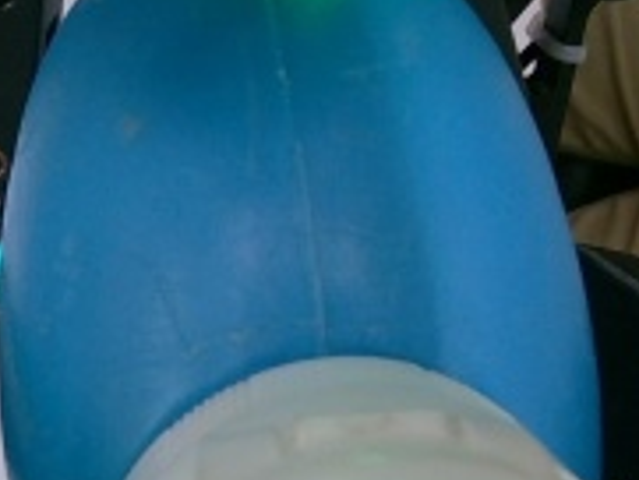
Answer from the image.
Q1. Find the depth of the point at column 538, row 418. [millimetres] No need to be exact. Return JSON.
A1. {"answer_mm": 71}

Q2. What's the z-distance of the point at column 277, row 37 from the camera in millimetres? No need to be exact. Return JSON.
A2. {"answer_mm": 67}

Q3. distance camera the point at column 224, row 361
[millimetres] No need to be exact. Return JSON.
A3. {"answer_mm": 60}

